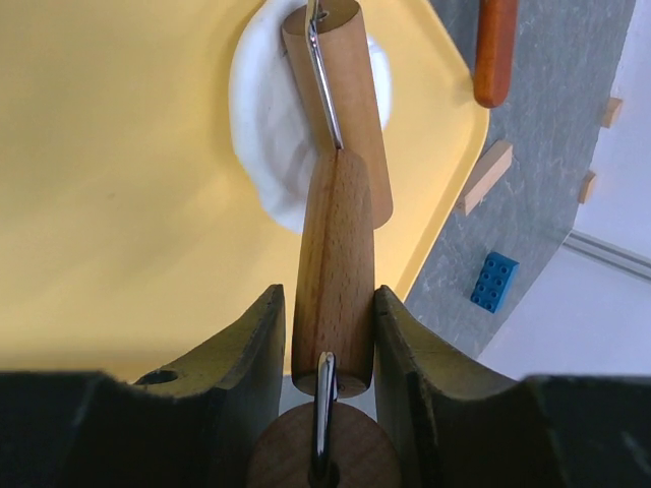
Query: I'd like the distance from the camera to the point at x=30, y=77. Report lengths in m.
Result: 0.129
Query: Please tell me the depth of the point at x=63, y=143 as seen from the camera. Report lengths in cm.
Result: 14.2
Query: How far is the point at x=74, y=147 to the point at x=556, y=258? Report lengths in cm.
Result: 81.2
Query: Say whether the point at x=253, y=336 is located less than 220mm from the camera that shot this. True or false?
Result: True
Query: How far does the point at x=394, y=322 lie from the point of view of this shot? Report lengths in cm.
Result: 10.7
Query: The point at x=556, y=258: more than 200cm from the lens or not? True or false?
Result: False
